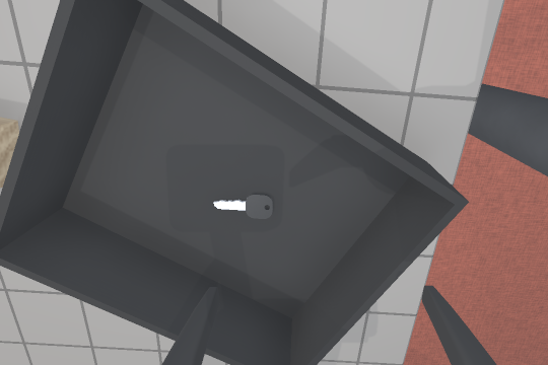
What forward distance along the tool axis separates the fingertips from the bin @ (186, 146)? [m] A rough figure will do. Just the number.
0.09
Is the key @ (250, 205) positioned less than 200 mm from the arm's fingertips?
Yes
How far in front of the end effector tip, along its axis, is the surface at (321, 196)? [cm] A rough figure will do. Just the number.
9
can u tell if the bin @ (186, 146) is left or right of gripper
left
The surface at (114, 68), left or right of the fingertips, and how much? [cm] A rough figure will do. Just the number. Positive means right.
-12
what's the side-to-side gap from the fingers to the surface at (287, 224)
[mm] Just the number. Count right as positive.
-18
